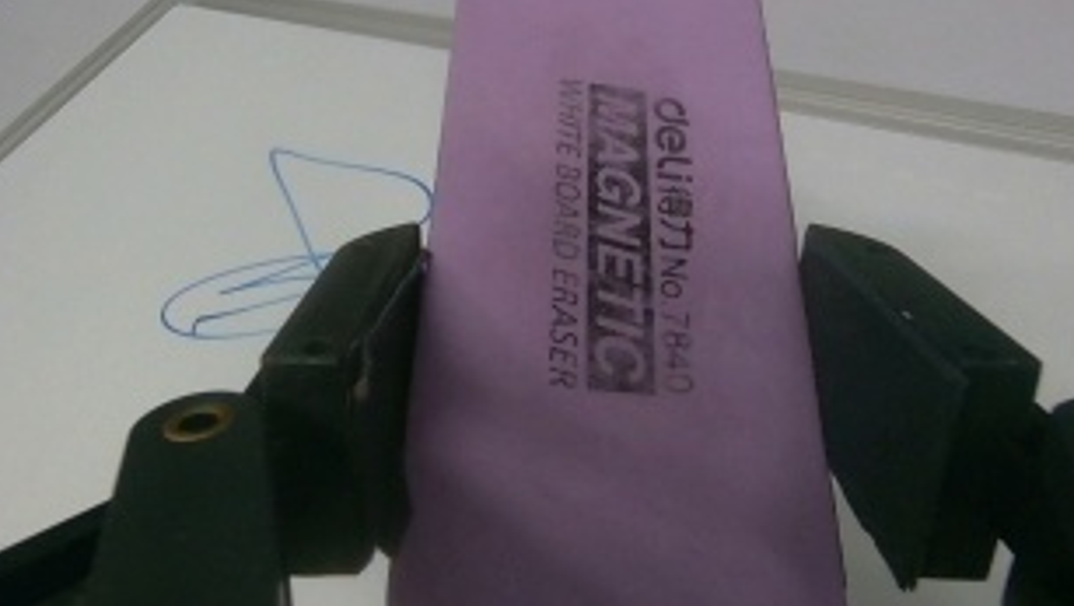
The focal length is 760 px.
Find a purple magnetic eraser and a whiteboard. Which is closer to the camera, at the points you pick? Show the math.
Purple magnetic eraser: pixel (624, 534), depth ~ 8.1 cm
Whiteboard: pixel (89, 292), depth ~ 28.0 cm
Compare the depths: 8.1 < 28.0
Closer to the camera: purple magnetic eraser
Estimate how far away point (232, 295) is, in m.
0.26
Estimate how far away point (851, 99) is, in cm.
24.7
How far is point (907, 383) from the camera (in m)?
0.07
